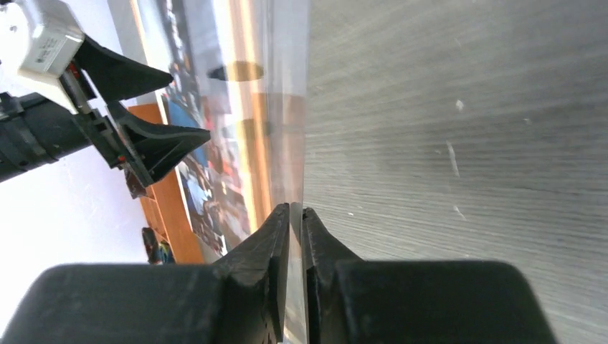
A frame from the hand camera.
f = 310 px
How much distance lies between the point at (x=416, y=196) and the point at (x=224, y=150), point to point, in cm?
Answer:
24.1 centimetres
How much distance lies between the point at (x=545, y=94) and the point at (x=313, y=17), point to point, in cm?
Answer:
13.1 centimetres
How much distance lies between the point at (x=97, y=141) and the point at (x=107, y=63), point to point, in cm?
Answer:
9.3 centimetres
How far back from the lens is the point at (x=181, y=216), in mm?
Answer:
584 millimetres
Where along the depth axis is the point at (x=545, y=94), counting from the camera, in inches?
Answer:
4.3 inches
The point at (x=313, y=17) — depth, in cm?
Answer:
18.8 centimetres
